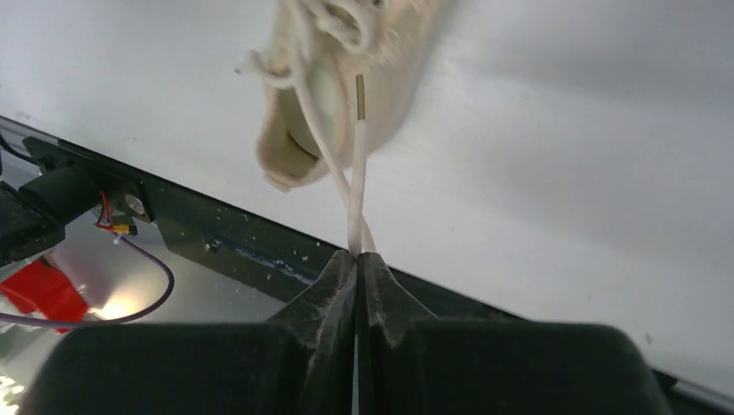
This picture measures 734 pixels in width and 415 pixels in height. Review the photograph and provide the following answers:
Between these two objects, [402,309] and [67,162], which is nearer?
[402,309]

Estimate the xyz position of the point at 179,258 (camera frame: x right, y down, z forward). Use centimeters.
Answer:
(-26.1, 7.5, 52.6)

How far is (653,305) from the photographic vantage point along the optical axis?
0.260 m

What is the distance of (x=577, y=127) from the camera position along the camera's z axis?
210mm

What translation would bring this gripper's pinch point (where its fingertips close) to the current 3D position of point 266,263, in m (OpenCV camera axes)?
(-0.110, 0.048, 0.280)

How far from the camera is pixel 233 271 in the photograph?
47.4 cm

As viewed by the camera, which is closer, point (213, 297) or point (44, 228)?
point (44, 228)

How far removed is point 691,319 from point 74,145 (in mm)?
642

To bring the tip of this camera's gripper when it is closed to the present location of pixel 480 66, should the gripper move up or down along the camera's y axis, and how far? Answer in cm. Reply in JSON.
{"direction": "up", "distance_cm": 9.8}

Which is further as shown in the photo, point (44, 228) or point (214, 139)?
point (44, 228)

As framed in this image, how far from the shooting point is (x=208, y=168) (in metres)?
0.373

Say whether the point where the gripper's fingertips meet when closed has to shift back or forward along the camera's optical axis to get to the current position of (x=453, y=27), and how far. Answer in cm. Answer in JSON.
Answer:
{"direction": "forward", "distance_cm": 5.5}

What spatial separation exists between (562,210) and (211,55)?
0.278 meters

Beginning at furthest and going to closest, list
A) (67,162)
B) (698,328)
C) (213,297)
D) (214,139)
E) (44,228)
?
(213,297), (67,162), (44,228), (214,139), (698,328)

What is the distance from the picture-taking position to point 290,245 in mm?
394

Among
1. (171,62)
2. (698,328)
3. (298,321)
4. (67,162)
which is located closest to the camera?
(298,321)

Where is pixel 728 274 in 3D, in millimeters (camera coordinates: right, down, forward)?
(222, 42, 225)

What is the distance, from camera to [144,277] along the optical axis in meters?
0.643

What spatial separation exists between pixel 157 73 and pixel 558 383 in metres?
0.373

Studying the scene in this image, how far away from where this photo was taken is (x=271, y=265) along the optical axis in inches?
16.85

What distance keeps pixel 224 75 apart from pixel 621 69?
0.264 m

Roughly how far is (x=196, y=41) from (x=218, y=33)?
0.086 ft

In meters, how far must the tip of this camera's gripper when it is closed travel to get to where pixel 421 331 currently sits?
0.111

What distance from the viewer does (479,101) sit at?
0.734 ft

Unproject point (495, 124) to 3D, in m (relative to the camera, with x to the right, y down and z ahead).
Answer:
(0.081, -0.050, 0.228)

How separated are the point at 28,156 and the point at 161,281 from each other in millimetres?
258

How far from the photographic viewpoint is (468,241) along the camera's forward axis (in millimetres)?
294
